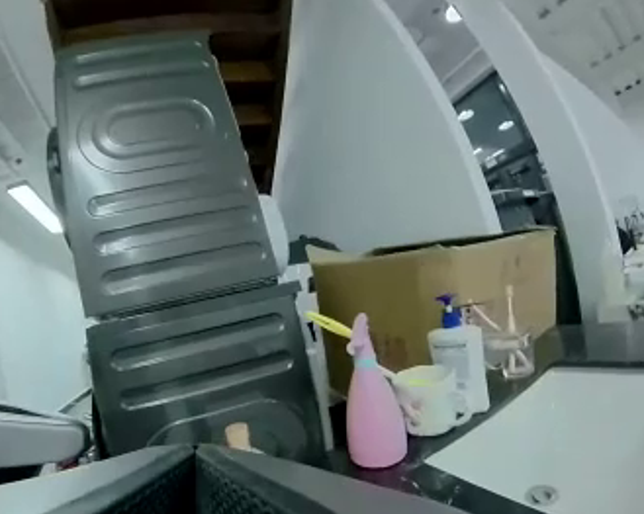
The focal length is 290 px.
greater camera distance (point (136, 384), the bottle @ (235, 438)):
point (136, 384)
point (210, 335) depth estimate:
62 cm
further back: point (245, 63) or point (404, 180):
point (245, 63)
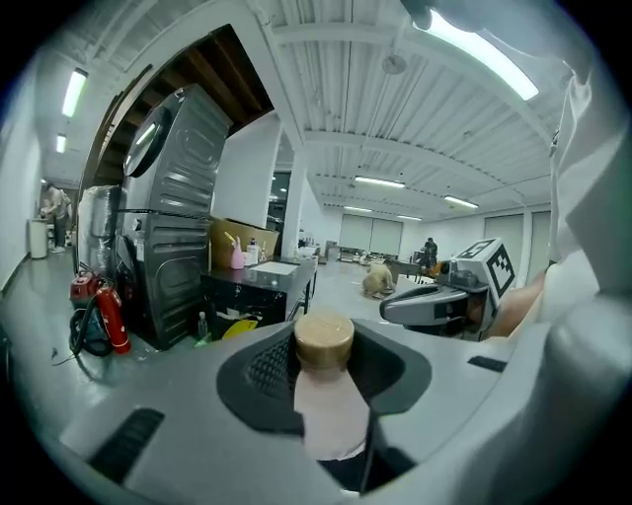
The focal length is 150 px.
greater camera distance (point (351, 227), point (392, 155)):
point (351, 227)
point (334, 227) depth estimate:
493 cm
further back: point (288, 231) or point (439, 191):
point (439, 191)
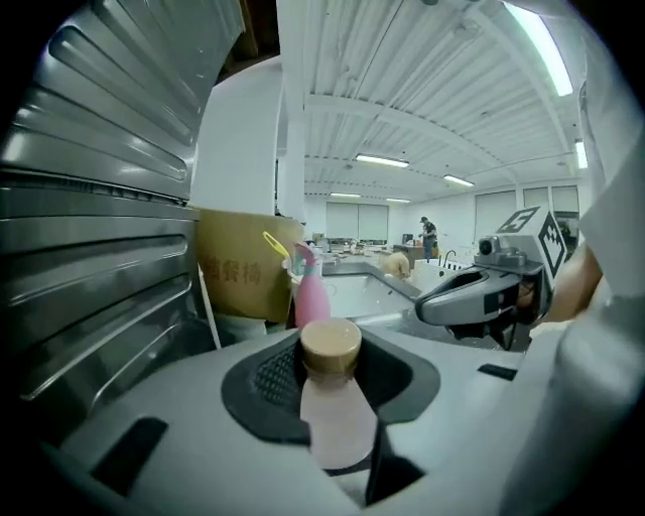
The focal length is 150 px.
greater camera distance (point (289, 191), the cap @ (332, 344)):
point (289, 191)
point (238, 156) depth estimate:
97 cm
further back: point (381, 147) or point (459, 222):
point (459, 222)
